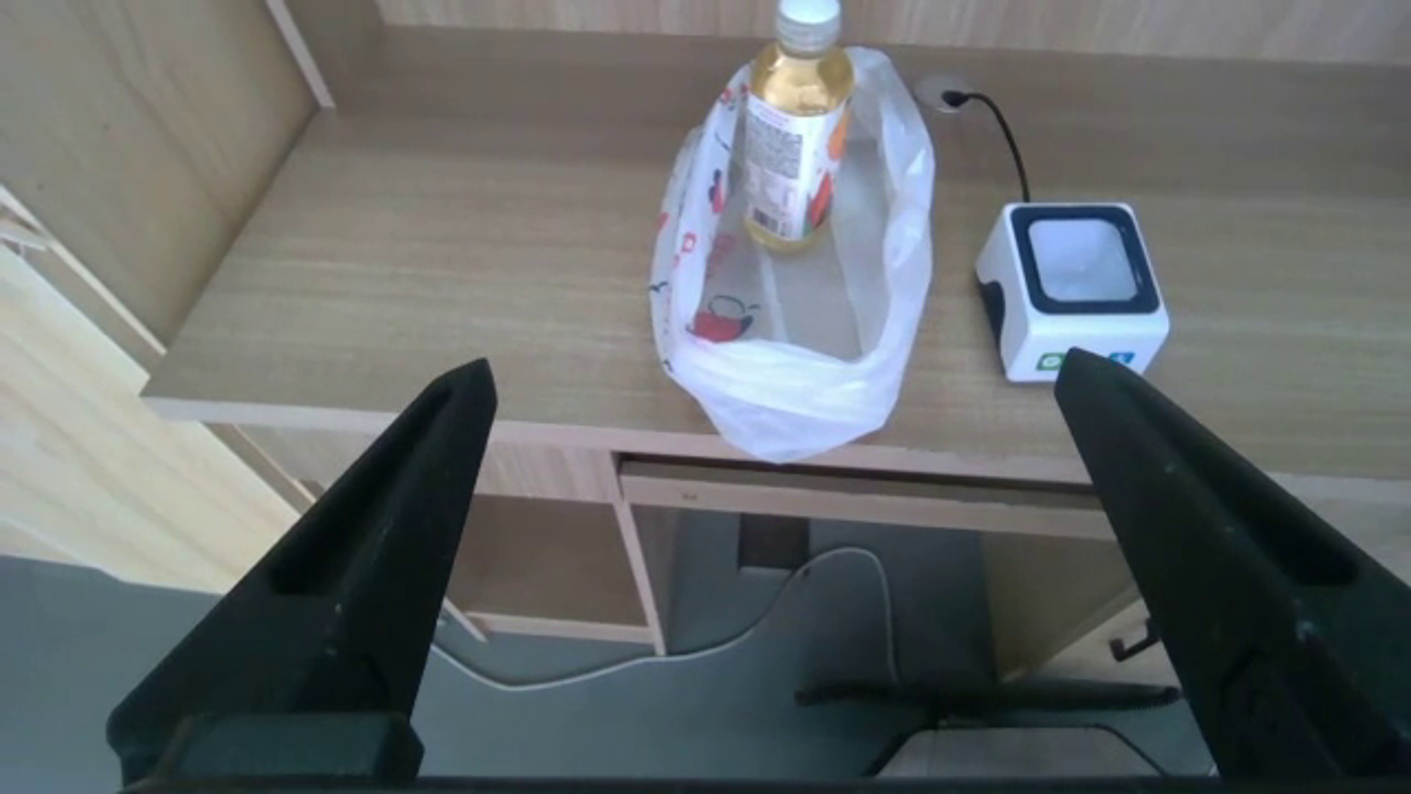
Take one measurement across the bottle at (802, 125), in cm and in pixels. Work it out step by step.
Physical size ≈ 6.8 cm
Edge pixels: (748, 118), (846, 131)
Size in pixels = √((846 - 748)² + (131 - 118)²) = 99 px
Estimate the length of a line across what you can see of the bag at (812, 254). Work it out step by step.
Physical size ≈ 19.1 cm
Edge pixels: (656, 251), (932, 258)
Size in pixels = √((932 - 656)² + (258 - 251)²) = 276 px
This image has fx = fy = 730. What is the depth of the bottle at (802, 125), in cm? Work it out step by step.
Depth = focal length × physical size / size in pixels = 730 × 6.8 / 99 = 50.1 cm
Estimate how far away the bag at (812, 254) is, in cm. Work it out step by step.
Depth = focal length × physical size / size in pixels = 730 × 19.1 / 276 = 50.5 cm
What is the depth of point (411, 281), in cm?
56.1
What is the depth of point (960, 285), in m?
0.559
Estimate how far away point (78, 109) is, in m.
0.473
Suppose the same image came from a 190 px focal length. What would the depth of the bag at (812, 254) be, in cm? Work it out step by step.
Depth = focal length × physical size / size in pixels = 190 × 19.1 / 276 = 13.1 cm
